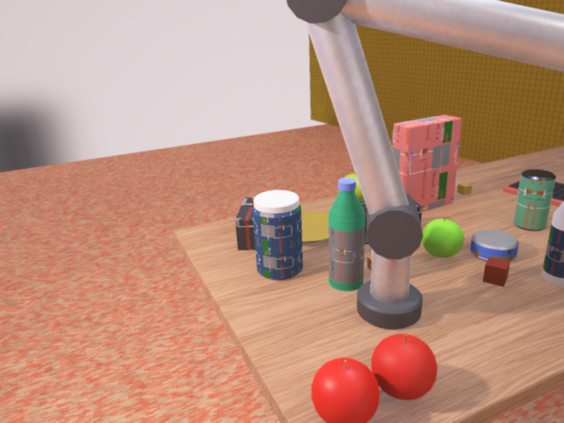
Report the depth value at the jar at [278, 235]. Measure in cm. Just the number. Answer: 82.6
Give me the depth of the cube at [496, 271]. Measure in cm. Just the number. Answer: 81.2
Which is more close to camera, the can at [494, 245] or the spot at [180, 306]? Answer: can at [494, 245]
Tell me which of the spot at [359, 189] and the spot at [338, 252] sits nearer to the lens. Answer: spot at [338, 252]
Depth estimate for the spot at [543, 201], please. Measure in cm. Just the number. Answer: 97.9
For this image, determine the depth of the spot at [229, 248]. Measure in cm. Just the number. Answer: 99.8
What's the spatial distance between the spot at [359, 189] and the jar at [278, 235] in cm? Just the number. Answer: 40.7
The spot at [249, 402] is how far from the camera in cm? Just the number. Answer: 169.6
